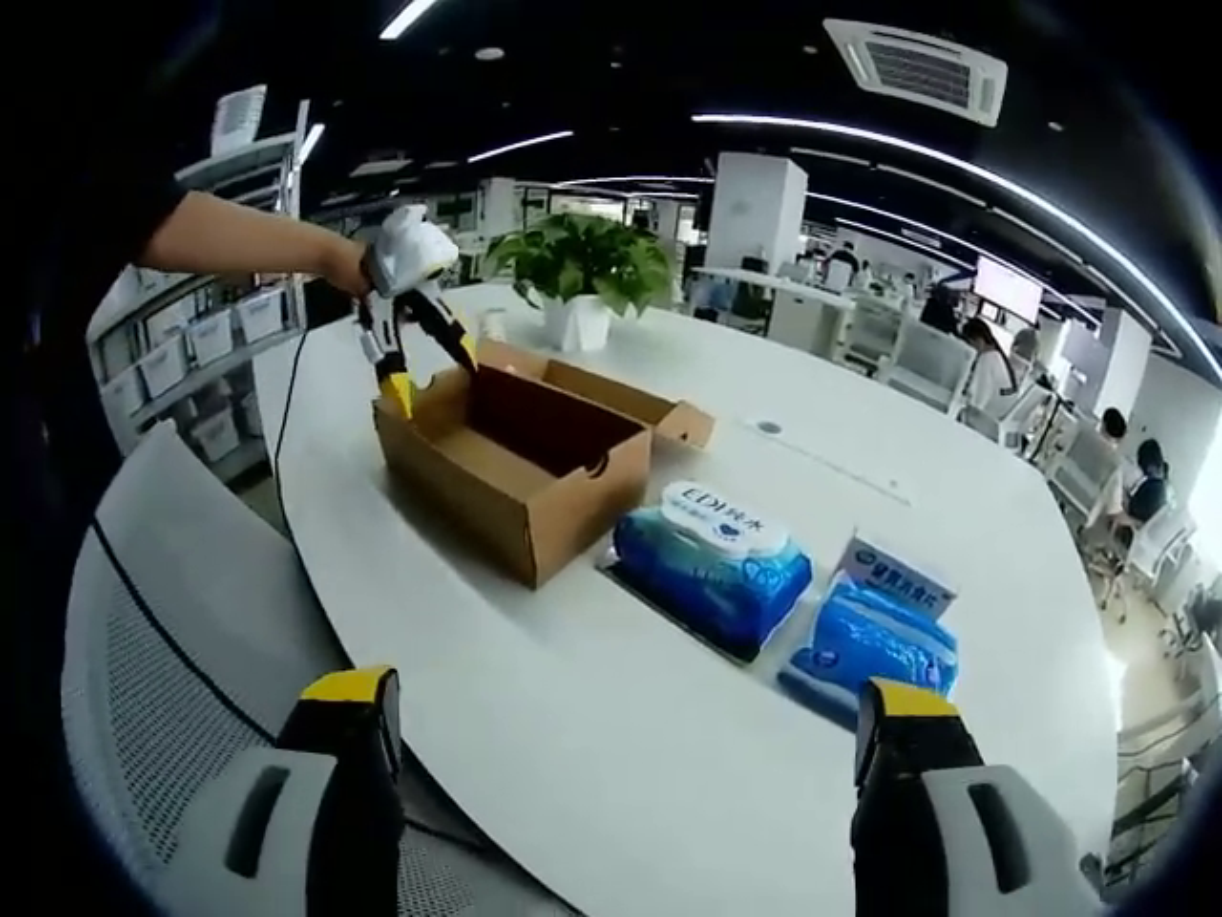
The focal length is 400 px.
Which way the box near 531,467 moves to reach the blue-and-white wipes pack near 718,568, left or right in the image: right.
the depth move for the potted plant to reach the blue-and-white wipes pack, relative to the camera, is closer
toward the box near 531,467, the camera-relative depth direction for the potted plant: closer
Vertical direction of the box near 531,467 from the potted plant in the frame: down
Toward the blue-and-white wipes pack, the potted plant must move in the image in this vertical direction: down.
